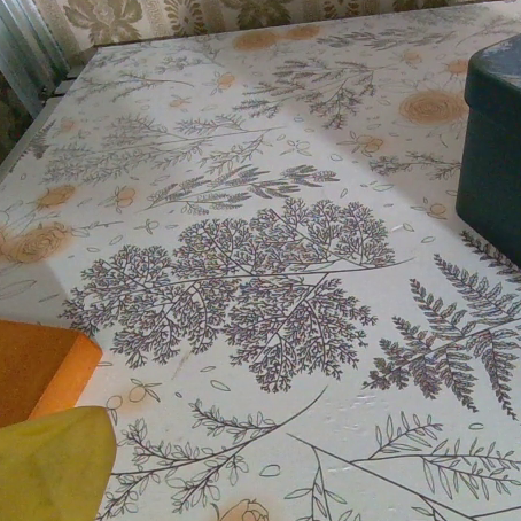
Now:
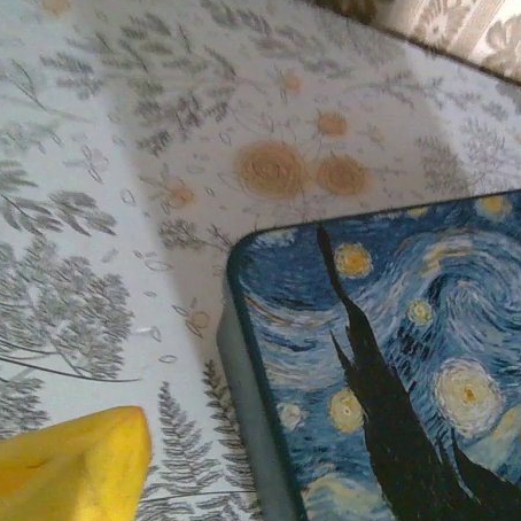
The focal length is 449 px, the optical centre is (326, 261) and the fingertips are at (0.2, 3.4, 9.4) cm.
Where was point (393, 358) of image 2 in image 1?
out of view
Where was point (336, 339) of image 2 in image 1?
out of view
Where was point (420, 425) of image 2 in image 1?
out of view
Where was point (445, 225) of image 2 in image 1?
out of view
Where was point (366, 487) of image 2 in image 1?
out of view
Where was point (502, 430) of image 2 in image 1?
out of view
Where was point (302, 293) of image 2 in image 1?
out of view
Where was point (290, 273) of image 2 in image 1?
out of view
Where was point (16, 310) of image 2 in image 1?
[296, 242]
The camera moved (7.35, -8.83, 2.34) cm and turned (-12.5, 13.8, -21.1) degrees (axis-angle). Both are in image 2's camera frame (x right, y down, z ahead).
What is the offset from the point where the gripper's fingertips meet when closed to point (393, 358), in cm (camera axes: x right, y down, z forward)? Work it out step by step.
Same point in image 1: out of view, so can't triangulate
Depth by eye ≈ 13.6 cm
Right of the camera = (x - centre x) × depth / focal length = (393 - 326) × 13.6 / 449 = 2.0 cm
Down from the camera = (y - centre y) × depth / focal length = (358 - 261) × 13.6 / 449 = 2.9 cm
Offset = (right, down, depth) - fingertips = (2.0, 2.9, 13.6) - (0.2, 3.4, 9.4) = (1.8, -0.5, 4.2) cm
Between the fingers? no
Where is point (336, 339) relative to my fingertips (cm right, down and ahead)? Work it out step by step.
Same point in image 1: out of view, so can't triangulate
Depth by eye ≈ 13.3 cm
Right of the camera = (x - centre x) × depth / focal length = (336 - 326) × 13.3 / 449 = 0.3 cm
Down from the camera = (y - centre y) × depth / focal length = (339 - 261) × 13.3 / 449 = 2.3 cm
Offset = (right, down, depth) - fingertips = (0.3, 2.3, 13.3) - (0.2, 3.4, 9.4) = (0.1, -1.1, 3.9) cm
Between the fingers? no
